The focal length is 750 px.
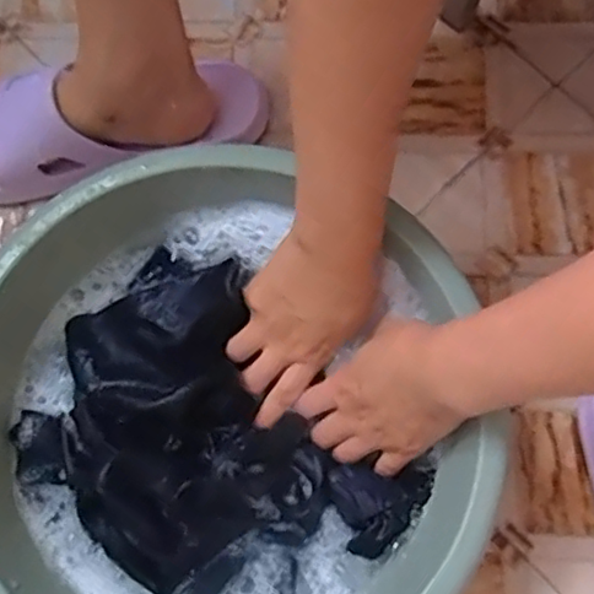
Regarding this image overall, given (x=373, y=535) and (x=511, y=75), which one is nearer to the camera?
(x=373, y=535)

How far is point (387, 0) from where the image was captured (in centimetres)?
34.3

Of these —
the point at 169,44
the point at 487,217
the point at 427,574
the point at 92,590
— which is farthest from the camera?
the point at 487,217

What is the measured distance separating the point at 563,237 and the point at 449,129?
0.419 feet

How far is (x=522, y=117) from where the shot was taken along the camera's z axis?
0.64m

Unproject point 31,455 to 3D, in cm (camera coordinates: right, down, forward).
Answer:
(-17.9, 10.7, 49.4)

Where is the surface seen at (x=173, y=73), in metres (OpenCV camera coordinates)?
(-0.090, -0.163, 0.546)

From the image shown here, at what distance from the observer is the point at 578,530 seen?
0.55 m

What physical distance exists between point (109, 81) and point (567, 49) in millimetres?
384

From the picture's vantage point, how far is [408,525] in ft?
1.61

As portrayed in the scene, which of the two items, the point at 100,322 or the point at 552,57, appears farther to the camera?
the point at 552,57

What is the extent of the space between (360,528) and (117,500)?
158 mm

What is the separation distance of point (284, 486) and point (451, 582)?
0.397ft

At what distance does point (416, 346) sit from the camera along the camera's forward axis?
43.6 centimetres

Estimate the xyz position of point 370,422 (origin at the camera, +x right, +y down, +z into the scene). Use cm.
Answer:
(4.6, 8.0, 48.1)

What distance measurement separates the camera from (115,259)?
1.772ft

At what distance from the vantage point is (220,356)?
523 millimetres

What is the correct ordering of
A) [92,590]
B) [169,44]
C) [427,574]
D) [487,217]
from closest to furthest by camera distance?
[427,574] < [92,590] < [169,44] < [487,217]

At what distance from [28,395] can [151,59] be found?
25.1 cm

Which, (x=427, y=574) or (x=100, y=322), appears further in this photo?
(x=100, y=322)

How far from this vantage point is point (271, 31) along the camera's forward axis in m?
0.66

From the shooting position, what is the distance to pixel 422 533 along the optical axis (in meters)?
0.48

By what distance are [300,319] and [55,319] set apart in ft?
0.58
